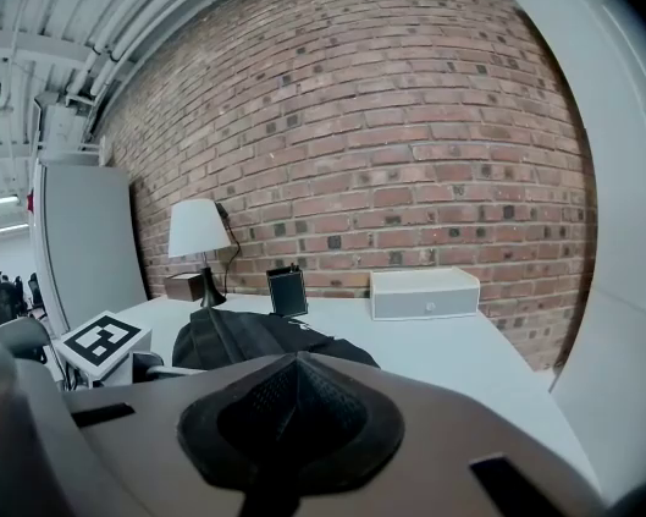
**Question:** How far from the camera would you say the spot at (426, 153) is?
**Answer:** 46.2 cm.

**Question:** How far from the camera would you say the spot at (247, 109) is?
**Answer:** 54.5 cm.

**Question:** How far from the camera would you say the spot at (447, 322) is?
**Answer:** 36.3 cm.

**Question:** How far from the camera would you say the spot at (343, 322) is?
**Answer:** 42.5 cm.

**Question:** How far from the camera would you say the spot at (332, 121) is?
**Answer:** 49.9 cm.

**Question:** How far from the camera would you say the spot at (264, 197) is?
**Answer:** 59.8 cm.

